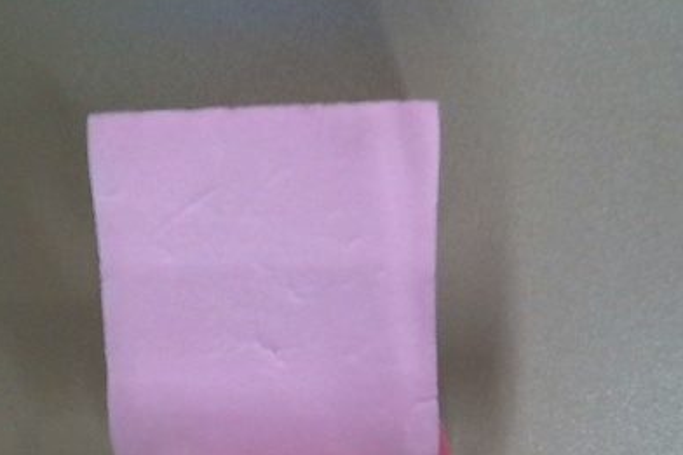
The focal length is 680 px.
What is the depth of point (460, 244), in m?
0.17
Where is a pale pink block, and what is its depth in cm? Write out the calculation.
Position in the image: (269, 232)
Opposite edges: (103, 285), (432, 285)
Span in pixels = 432 - 103 = 329 px
True span ≈ 5.9 cm
Distance = focal length × true span / span in pixels = 680 × 5.9 / 329 = 12.2 cm
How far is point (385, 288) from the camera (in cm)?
11.6
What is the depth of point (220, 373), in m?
0.12
